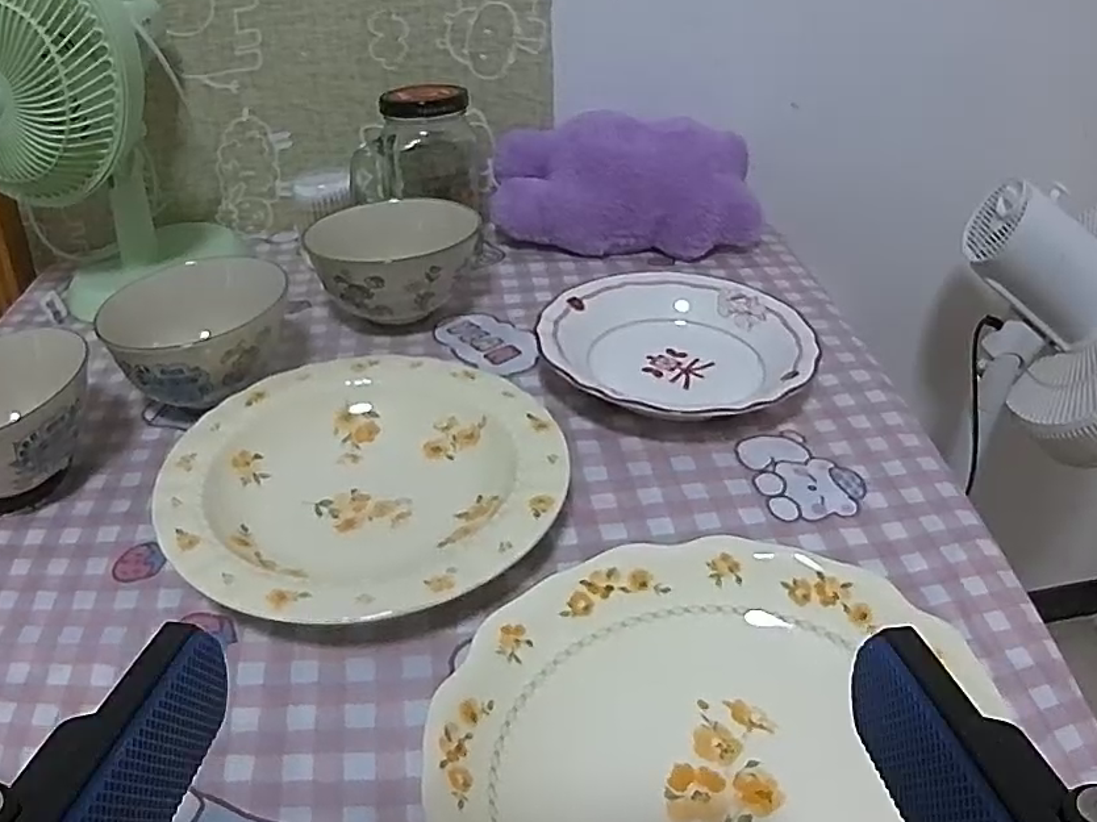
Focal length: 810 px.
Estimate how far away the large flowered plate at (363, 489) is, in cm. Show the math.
Real size: about 20.1 cm
Edge pixels: (154, 523), (567, 456)
Size in pixels = sqrt((567 - 154)^2 + (523 - 456)^2) = 418 px
Distance = focal length * real size / size in pixels = 810 * 20.1 / 418 = 38.9 cm
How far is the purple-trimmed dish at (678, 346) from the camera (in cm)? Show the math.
Real size: about 17.4 cm
Edge pixels: (539, 345), (818, 345)
Size in pixels = 818 - 539 = 279 px
Distance = focal length * real size / size in pixels = 810 * 17.4 / 279 = 50.5 cm
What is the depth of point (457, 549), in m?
0.338
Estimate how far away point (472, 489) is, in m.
0.405
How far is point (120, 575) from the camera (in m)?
0.364
